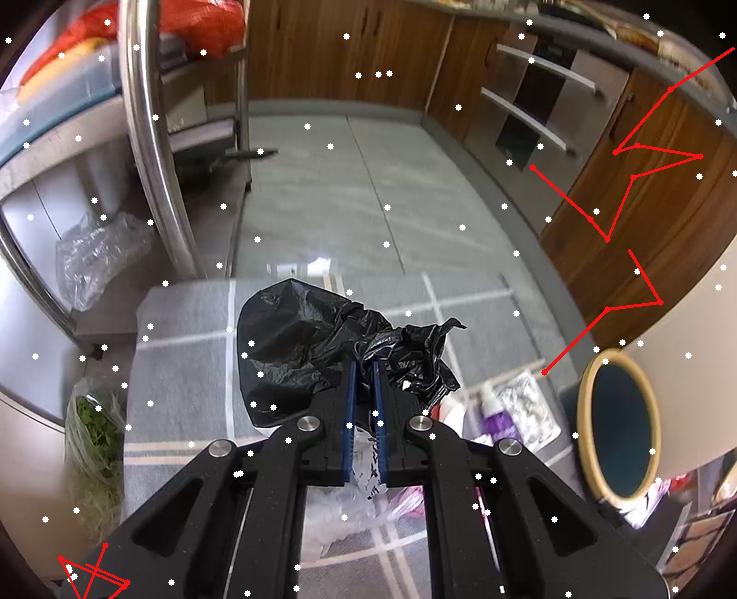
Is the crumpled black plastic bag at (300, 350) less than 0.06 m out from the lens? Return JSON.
{"result": false}
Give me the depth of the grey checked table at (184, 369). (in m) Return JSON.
{"result_m": 0.245}
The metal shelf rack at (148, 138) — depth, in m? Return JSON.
{"result_m": 0.157}
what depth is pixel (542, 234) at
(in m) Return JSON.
{"result_m": 0.715}
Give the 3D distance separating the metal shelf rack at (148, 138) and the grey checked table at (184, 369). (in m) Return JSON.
{"result_m": 0.226}
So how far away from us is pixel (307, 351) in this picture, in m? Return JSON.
{"result_m": 0.142}
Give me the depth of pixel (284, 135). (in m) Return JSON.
{"result_m": 1.053}
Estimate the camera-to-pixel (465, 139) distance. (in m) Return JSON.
{"result_m": 1.025}
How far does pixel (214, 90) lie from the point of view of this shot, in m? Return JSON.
{"result_m": 0.981}
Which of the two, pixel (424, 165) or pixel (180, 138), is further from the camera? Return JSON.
{"result": "pixel (424, 165)"}
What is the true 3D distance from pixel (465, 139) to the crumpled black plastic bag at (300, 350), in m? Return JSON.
{"result_m": 1.236}
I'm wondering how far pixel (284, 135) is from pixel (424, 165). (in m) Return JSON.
{"result_m": 0.618}
